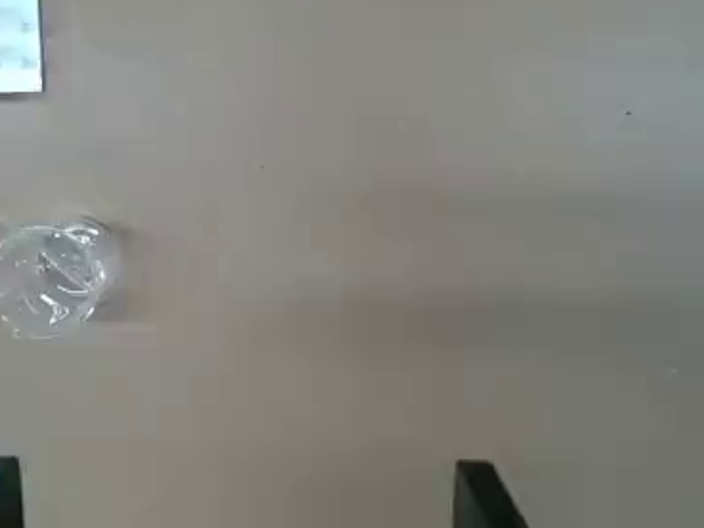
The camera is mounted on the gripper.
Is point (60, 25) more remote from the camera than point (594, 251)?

nope

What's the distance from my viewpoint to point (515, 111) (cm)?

60.6 cm

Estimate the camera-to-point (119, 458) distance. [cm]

61.2 cm

